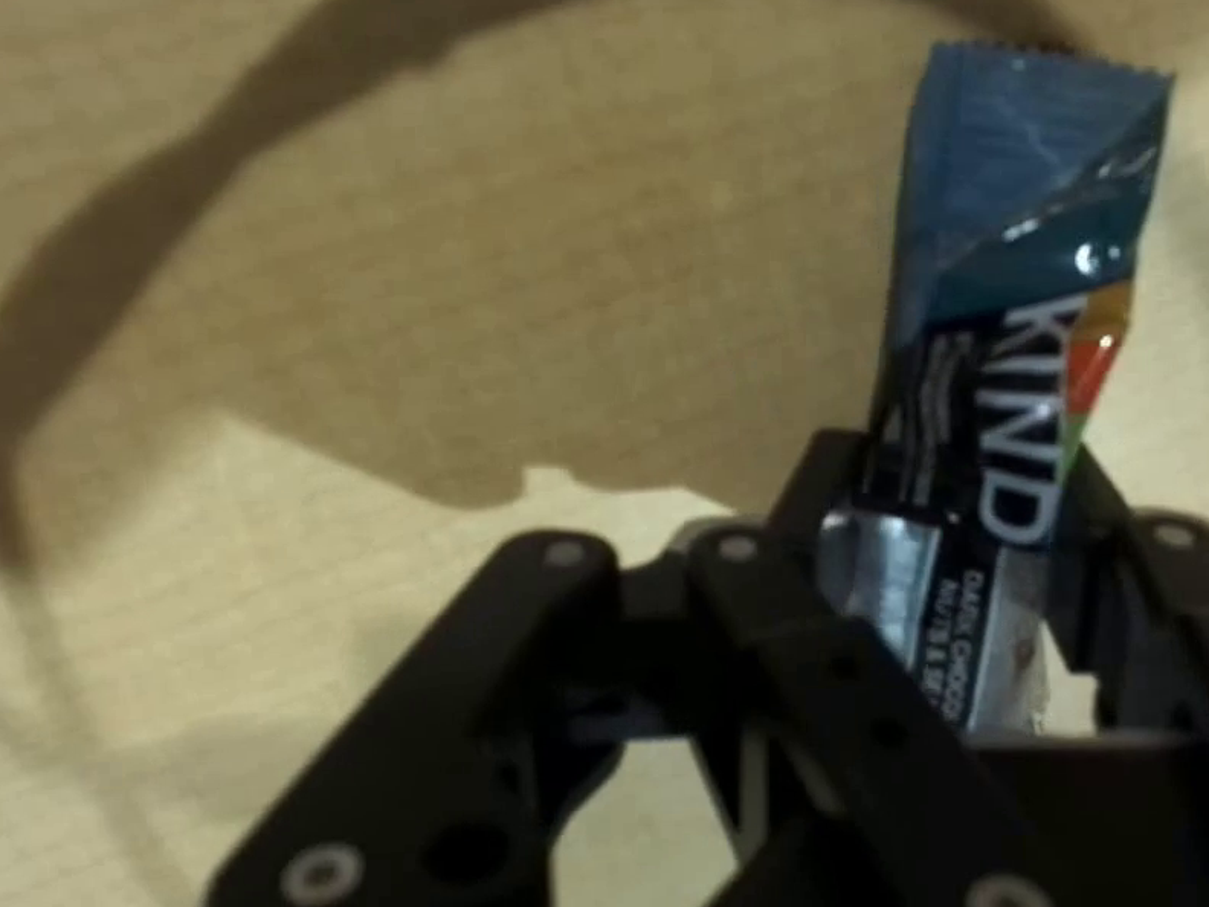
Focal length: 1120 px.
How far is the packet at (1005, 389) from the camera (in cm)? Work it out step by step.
True size ≈ 2.5 cm
Edges: (883, 363), (1090, 408)
Size in the image = √((1090 − 883)² + (408 − 363)²) = 212 px
Distance = focal length × true size / size in the image = 1120 × 2.5 / 212 = 13.2 cm
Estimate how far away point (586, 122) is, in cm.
14.7
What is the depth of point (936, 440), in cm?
13.9
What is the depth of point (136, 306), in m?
0.145
